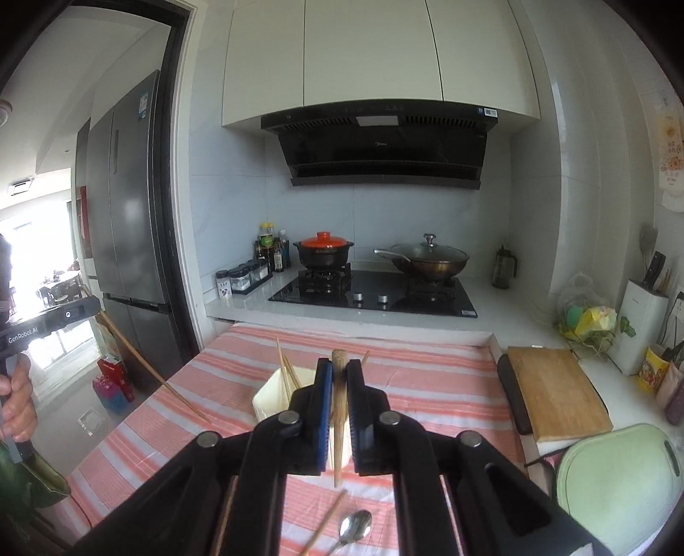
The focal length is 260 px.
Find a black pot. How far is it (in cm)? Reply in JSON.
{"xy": [324, 252], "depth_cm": 101.0}
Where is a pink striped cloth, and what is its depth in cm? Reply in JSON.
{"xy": [213, 385], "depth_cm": 59.5}
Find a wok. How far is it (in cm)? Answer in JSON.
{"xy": [429, 258], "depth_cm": 86.0}
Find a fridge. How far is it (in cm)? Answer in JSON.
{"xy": [128, 213], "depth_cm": 85.5}
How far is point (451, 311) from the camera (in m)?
0.84
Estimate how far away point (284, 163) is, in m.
1.25
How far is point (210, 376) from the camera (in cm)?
62.6
